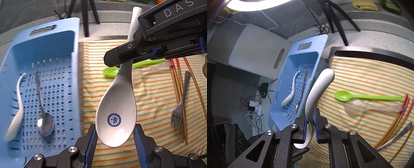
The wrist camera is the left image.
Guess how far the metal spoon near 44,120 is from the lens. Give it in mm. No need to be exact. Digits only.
193
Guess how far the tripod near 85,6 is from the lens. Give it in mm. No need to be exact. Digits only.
286
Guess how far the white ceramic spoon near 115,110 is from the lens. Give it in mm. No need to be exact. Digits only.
116
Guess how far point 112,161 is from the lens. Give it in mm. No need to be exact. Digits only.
150
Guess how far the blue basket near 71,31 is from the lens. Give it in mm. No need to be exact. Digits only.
230
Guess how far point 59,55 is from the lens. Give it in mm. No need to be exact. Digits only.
276
